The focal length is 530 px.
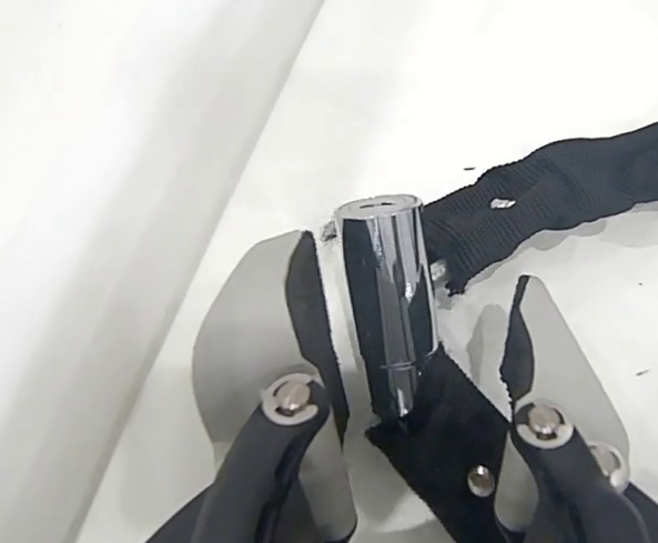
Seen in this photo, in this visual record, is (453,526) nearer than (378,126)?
Yes

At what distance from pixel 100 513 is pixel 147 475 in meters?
0.01

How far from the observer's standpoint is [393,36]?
16.8 cm

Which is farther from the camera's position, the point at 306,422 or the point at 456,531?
the point at 456,531

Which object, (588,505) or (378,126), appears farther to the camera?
(378,126)

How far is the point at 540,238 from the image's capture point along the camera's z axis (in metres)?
0.14

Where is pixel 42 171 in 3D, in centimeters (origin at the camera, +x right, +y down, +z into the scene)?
(-5.7, -2.0, 11.7)

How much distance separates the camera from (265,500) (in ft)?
0.25

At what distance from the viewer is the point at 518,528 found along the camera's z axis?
7.8 cm

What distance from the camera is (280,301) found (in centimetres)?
9.5

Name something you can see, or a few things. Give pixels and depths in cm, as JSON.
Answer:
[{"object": "foam tray", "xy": [83, 87], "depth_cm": 12.3}]

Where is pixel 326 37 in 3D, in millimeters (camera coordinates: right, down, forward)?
(-1, -72, 169)

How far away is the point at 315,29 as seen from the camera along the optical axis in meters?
0.17

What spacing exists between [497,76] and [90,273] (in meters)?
0.12

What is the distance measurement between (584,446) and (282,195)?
0.10m

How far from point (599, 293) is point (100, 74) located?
13.1cm

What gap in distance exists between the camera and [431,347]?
0.12m

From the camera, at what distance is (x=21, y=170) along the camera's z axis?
0.388ft
